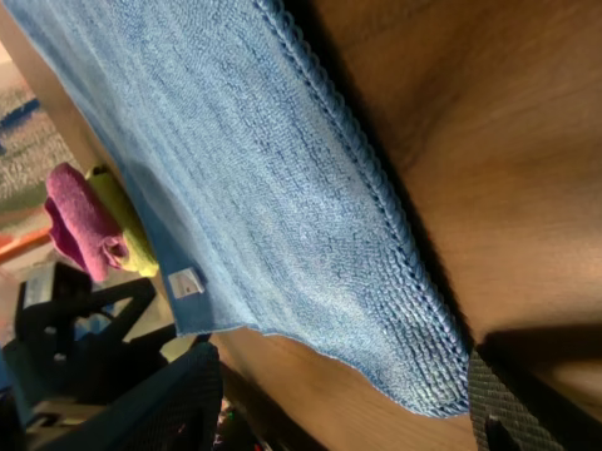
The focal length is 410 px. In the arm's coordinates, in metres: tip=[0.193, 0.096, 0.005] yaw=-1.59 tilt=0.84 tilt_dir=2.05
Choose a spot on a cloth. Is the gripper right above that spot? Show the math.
Cloth: at (210, 102)
Spot straight below the gripper: (396, 321)
Error right in the image: about -0.084 m
Error up in the image: about 0.027 m
Image right, in the arm's axes = (cos(yaw), sin(yaw)) = (cos(-1.59), sin(-1.59)) = (-0.019, -1.000)
Image up, in the arm's axes = (-sin(yaw), cos(yaw)) = (1.000, -0.019)
Move = error right * image right + error up * image up = -0.084 * (-0.019, -1.000) + 0.027 * (1.000, -0.019) = (0.029, 0.083) m
Target = tip + move = (0.193, 0.096) + (0.029, 0.083) = (0.222, 0.179) m
Length of the move = sqrt(0.029^2 + 0.083^2) = 0.088 m
Lined up (within 0.02 m)? 0.088 >= 0.02, so no
